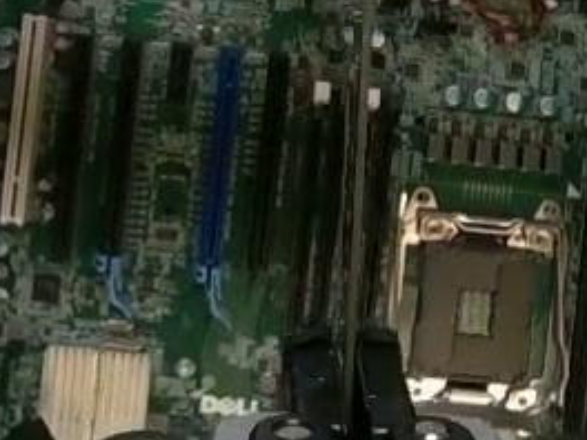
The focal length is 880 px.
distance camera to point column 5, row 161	36.1 centimeters
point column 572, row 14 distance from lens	37.7 centimeters
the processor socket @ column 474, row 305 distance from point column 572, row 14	13.3 centimeters
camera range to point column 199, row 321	37.6 centimeters
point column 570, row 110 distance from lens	38.0 centimeters
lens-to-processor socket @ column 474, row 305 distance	38.3 centimeters
